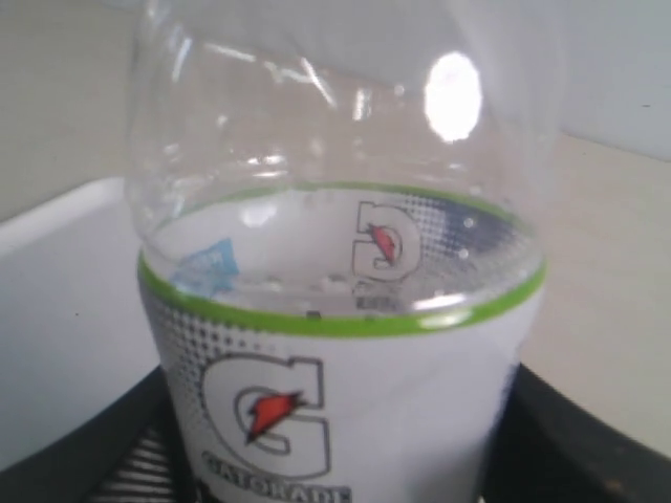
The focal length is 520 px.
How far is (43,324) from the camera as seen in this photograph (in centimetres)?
28.3

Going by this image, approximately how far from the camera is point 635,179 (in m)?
0.428

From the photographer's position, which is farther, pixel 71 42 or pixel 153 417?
pixel 71 42

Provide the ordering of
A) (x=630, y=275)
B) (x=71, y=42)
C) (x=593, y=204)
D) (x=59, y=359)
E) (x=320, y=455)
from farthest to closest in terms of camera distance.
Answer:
(x=71, y=42) > (x=593, y=204) > (x=630, y=275) > (x=59, y=359) > (x=320, y=455)

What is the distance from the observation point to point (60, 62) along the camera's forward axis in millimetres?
558

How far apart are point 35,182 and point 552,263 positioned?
0.371 m

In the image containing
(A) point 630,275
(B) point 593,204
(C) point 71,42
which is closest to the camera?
(A) point 630,275

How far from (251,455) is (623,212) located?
1.291 feet

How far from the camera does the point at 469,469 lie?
8.6 cm

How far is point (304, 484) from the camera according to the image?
74 mm

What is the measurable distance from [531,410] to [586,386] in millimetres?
220

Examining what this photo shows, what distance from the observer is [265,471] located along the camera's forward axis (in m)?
0.075

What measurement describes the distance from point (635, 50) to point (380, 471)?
1.506 feet

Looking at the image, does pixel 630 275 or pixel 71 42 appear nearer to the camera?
pixel 630 275

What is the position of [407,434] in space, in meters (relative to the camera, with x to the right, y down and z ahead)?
(0.010, 0.029, 0.074)

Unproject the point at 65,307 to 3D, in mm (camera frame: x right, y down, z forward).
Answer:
(-151, 43, 292)

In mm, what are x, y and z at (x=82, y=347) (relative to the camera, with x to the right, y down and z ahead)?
(-132, 61, 273)

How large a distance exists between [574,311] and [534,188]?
121 millimetres

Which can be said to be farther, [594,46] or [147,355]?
[594,46]

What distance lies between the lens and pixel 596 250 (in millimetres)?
354

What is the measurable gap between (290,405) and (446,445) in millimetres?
26

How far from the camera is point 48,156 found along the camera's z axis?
1.358ft

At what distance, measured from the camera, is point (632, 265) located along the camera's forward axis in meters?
0.345
